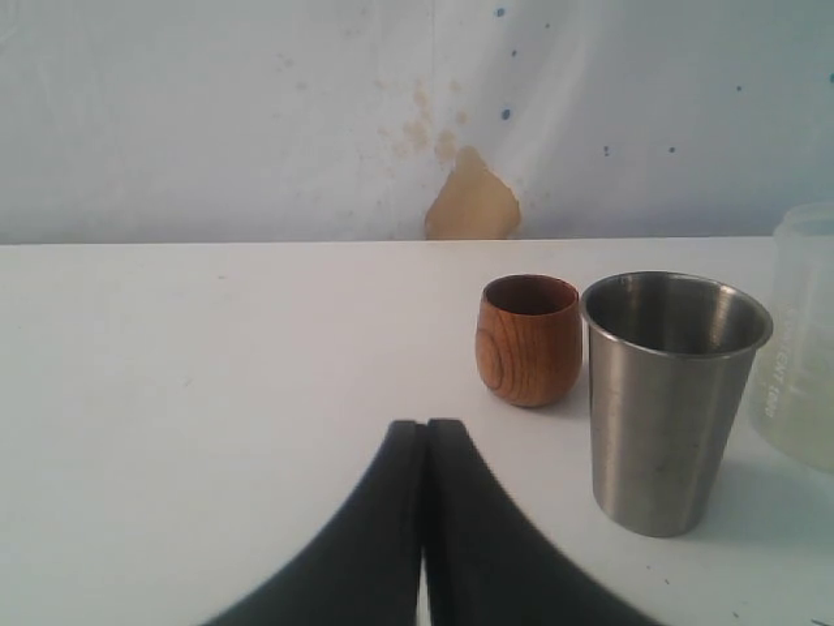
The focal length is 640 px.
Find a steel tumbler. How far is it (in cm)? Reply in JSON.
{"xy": [671, 390], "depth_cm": 29.4}
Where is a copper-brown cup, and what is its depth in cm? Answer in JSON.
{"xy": [527, 339], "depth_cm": 40.6}
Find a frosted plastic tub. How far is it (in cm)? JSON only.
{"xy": [808, 339], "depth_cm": 36.3}
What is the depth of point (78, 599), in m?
0.32
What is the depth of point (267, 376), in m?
0.49
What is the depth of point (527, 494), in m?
0.37
